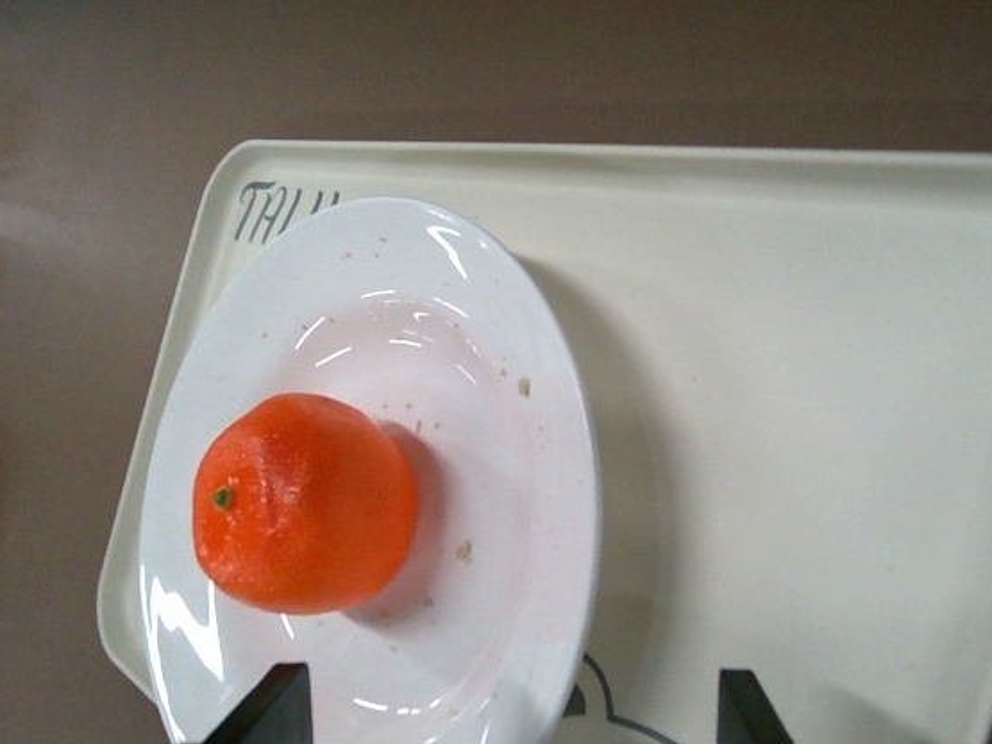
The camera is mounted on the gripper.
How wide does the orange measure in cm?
I'd put it at 7.0 cm.
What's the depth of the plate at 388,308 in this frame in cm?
Its depth is about 25.0 cm.
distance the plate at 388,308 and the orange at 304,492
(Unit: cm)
The distance is about 7.8 cm.
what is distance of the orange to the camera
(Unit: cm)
Close to 20.6 cm.
